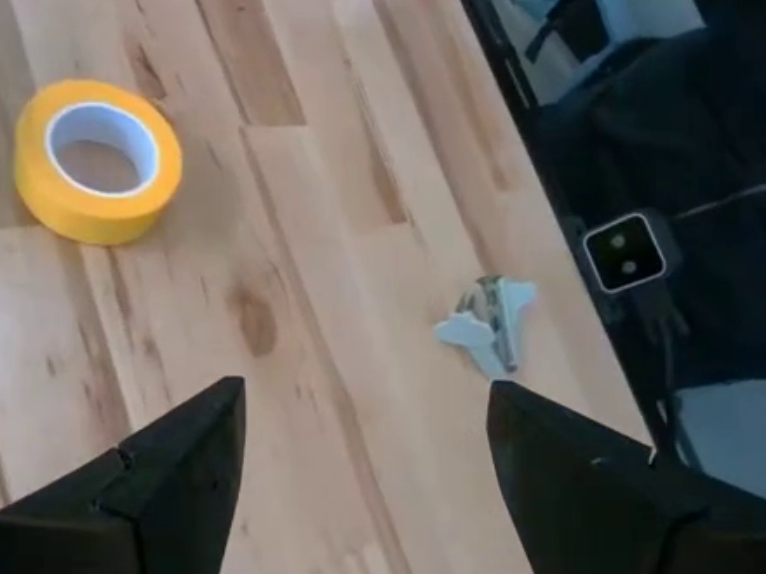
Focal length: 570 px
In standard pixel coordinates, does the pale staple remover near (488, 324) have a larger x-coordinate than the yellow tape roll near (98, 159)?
yes
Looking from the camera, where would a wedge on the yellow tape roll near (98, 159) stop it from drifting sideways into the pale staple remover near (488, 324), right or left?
right
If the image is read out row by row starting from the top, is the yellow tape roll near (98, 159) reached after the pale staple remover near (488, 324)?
no
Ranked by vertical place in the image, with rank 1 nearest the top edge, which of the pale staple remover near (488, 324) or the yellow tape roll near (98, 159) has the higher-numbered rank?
the pale staple remover
